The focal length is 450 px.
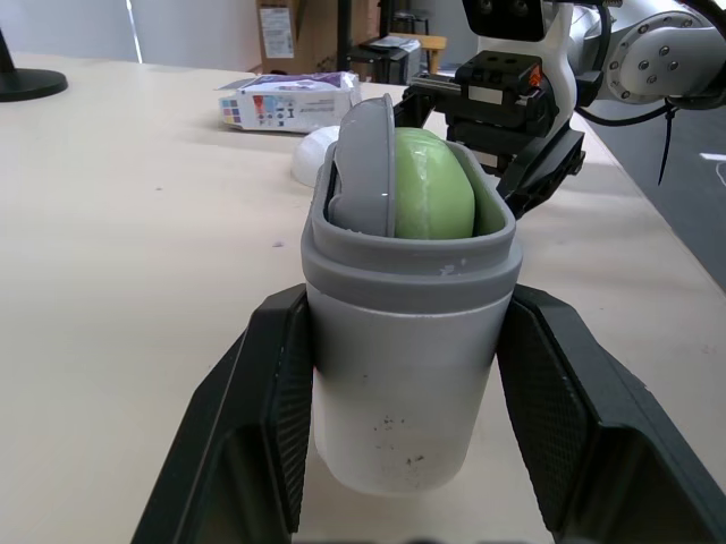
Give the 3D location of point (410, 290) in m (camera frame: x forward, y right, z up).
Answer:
(0.070, 0.007, -0.003)

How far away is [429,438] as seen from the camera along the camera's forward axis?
89 millimetres

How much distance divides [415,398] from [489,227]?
0.115 feet

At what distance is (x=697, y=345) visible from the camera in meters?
0.193

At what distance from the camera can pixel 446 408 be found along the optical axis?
8.7 cm

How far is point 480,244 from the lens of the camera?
6.9cm

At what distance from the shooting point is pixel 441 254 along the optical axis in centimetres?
6.8

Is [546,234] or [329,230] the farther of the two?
[546,234]

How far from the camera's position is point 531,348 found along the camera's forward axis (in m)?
0.075

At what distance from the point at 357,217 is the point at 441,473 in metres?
0.060

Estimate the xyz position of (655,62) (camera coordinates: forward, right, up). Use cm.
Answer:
(28.0, 18.8, 13.5)

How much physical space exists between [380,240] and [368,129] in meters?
0.028

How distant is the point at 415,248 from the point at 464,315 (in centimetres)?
1.5

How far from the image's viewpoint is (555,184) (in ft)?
0.775

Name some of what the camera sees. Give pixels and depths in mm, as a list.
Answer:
- green soap bar (432,187): 83 mm
- grey insert (364,170): 81 mm

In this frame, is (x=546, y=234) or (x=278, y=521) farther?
(x=546, y=234)

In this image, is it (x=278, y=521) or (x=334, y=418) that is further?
(x=334, y=418)

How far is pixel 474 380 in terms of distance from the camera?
0.087 meters
